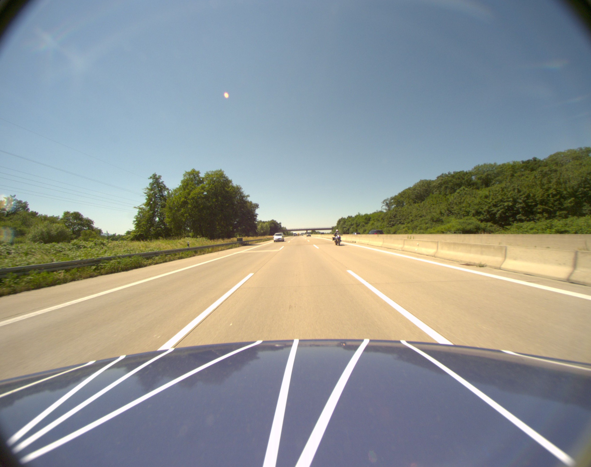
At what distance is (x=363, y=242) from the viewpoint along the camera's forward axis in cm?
2294

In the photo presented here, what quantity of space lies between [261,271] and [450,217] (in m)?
52.8

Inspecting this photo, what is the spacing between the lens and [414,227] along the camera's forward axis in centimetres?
5660

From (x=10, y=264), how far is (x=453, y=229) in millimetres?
53302

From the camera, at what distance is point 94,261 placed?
30.6ft

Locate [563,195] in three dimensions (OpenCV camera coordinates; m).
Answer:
(47.33, -7.10, 36.80)

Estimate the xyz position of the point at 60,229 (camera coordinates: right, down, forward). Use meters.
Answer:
(-59.45, -1.70, 52.34)

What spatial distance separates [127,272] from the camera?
34.4 ft

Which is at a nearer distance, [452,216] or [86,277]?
[86,277]

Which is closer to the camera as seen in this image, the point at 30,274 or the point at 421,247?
the point at 30,274

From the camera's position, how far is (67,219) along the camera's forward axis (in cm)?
7339

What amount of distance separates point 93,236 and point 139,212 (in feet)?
154

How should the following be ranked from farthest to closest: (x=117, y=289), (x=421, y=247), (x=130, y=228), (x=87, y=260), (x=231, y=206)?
(x=130, y=228)
(x=231, y=206)
(x=421, y=247)
(x=87, y=260)
(x=117, y=289)

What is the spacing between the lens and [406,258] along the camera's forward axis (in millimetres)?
11449

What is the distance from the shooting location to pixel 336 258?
41.1ft

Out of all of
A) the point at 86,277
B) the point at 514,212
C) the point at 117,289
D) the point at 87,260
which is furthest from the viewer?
the point at 514,212

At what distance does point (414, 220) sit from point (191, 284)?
225ft

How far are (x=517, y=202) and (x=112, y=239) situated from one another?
59.8 metres

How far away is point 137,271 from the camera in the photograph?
35.6 feet

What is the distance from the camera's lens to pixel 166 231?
40088mm

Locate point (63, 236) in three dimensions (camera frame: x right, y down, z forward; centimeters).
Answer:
(-5946, 22, 5304)

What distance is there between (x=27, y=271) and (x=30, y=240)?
254ft

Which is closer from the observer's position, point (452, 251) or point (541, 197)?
point (452, 251)
